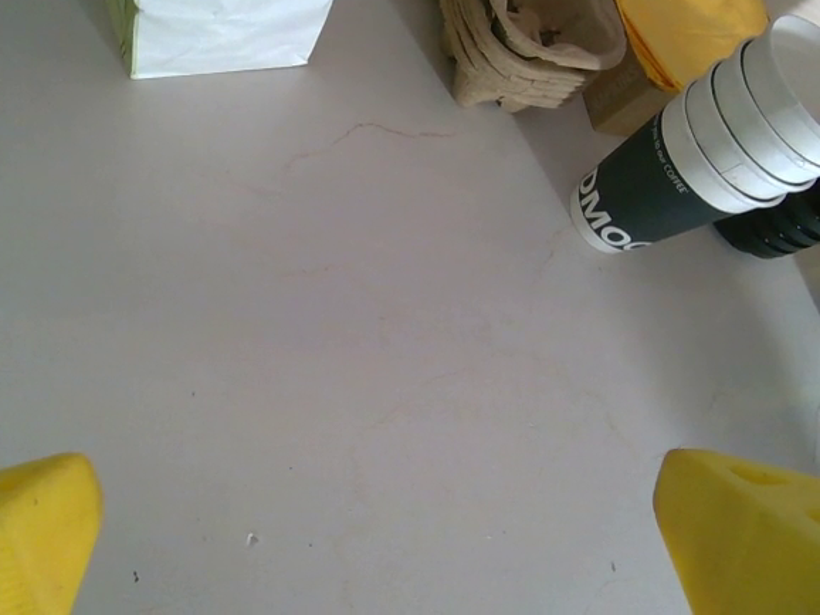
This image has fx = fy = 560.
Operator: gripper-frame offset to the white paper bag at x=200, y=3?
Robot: left by 8.4 centimetres; up by 7.3 centimetres; forward by 23.1 centimetres
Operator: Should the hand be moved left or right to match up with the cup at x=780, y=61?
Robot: right
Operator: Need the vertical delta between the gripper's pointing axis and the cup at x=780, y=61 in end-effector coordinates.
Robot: up by 4.8 centimetres
